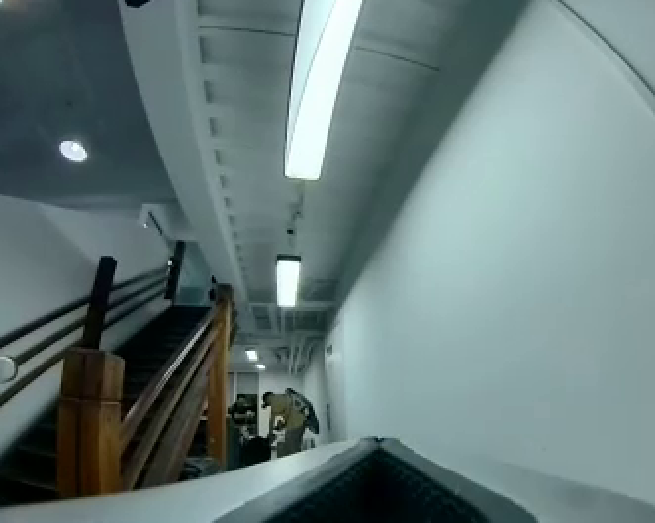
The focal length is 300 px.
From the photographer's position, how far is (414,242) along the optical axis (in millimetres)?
1477

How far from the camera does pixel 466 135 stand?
1.049m

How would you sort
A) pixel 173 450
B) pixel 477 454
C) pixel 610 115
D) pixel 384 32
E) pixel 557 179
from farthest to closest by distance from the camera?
1. pixel 173 450
2. pixel 384 32
3. pixel 477 454
4. pixel 557 179
5. pixel 610 115

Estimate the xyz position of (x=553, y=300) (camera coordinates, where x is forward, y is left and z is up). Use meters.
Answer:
(0.588, -0.548, -0.085)

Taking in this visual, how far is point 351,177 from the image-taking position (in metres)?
2.096

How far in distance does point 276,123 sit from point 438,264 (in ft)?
4.031

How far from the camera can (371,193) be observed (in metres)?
2.241

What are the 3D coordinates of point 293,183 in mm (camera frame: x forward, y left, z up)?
(2161, 249, 565)

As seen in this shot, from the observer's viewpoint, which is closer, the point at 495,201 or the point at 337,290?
the point at 495,201

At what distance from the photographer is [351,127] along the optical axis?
1.708m

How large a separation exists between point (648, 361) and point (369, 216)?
2.180 metres

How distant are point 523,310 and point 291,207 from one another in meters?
1.991

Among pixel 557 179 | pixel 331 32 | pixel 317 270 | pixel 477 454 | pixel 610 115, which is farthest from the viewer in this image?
pixel 317 270

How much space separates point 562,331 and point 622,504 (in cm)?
40.7

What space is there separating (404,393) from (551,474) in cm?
98.2

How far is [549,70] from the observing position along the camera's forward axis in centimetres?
61.2

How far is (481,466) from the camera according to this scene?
750mm

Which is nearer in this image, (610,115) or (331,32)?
(610,115)

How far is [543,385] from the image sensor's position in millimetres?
576

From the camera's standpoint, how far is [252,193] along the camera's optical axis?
2260 mm

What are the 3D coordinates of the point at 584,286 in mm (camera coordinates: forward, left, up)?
(500, -561, -42)

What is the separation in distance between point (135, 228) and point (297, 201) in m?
2.837

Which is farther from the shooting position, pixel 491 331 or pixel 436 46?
pixel 436 46
